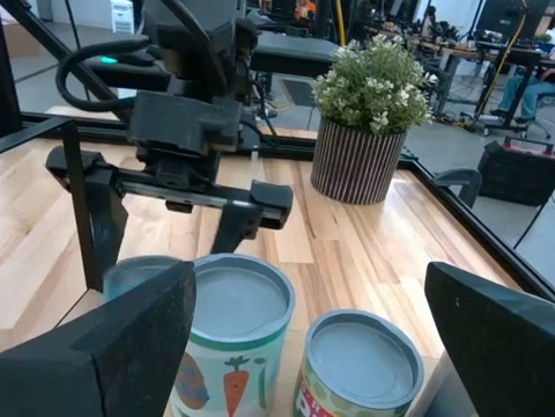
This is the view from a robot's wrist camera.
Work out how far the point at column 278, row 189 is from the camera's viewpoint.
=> Approximately 11.0 in.
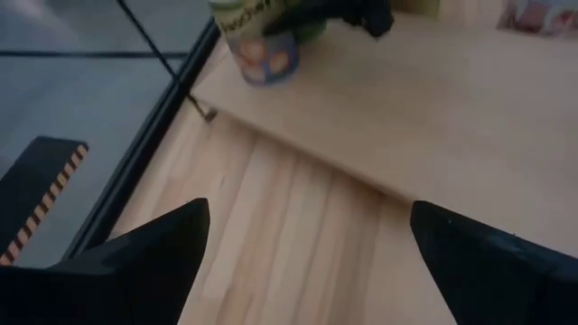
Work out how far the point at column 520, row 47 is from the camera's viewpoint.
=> Approximately 10.4 in.
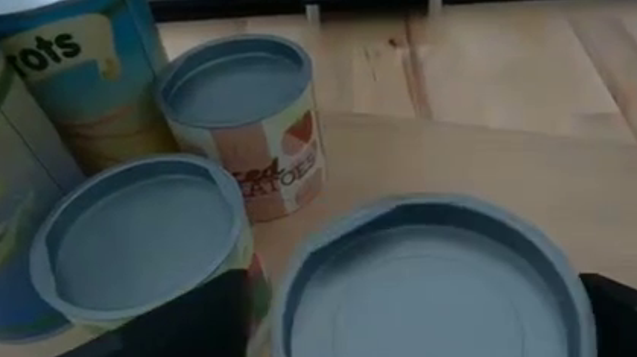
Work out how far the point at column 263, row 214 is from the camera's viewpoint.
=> Approximately 9.0 in.
